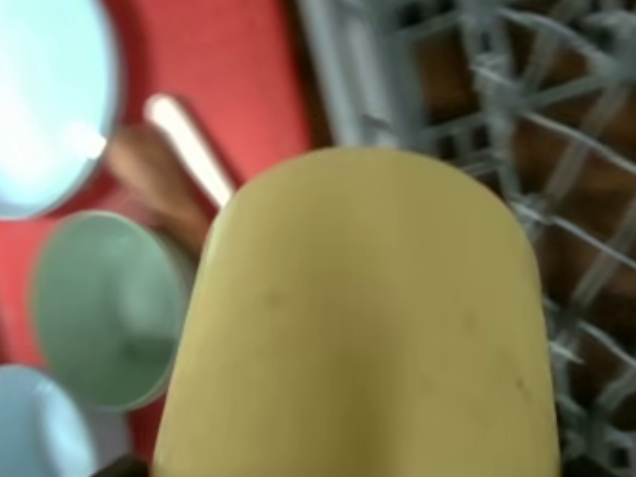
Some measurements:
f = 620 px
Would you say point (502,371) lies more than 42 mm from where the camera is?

yes

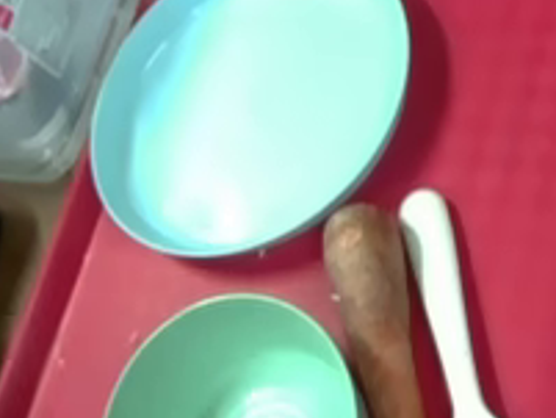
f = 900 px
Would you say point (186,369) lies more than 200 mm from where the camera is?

yes

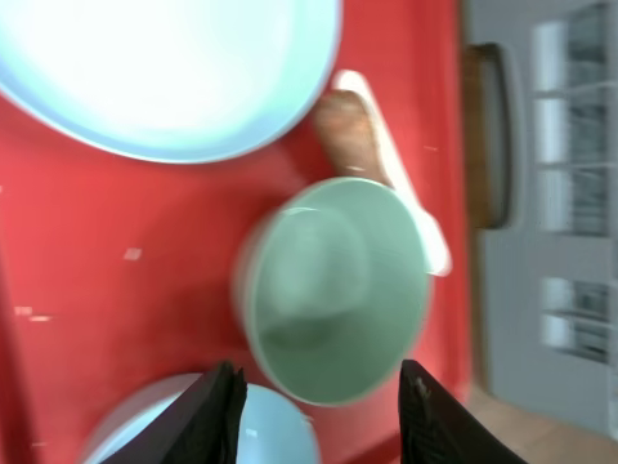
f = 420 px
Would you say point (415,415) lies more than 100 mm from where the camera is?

no

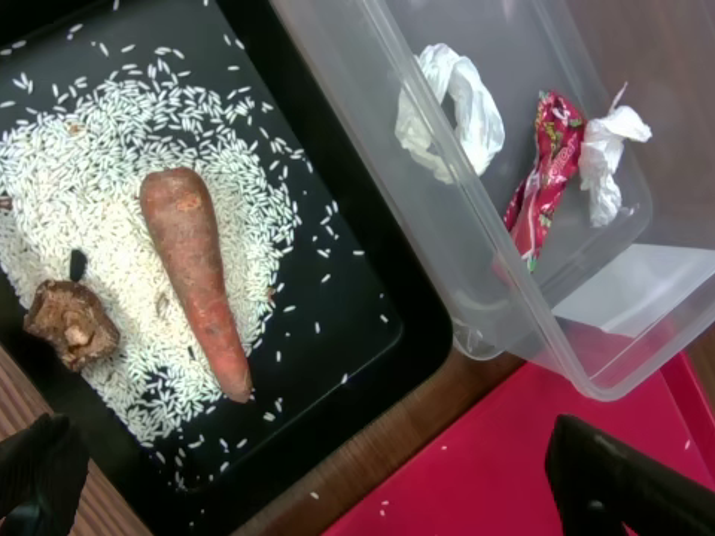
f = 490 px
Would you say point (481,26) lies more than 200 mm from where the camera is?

yes

